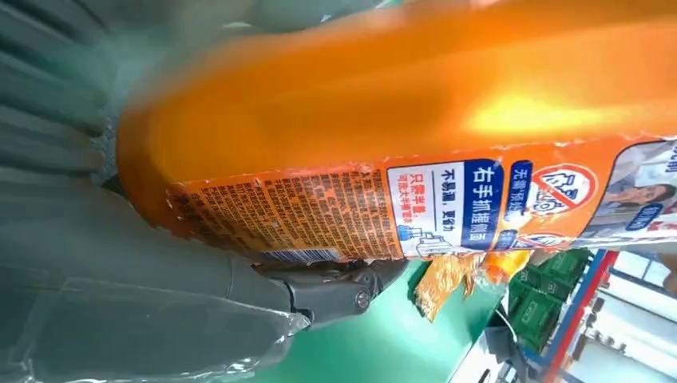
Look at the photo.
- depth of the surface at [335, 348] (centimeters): 38
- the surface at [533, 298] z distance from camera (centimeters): 247
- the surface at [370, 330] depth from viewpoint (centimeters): 42
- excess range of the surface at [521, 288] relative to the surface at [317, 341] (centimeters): 221
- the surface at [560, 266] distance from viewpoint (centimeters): 253
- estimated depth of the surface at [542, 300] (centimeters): 243
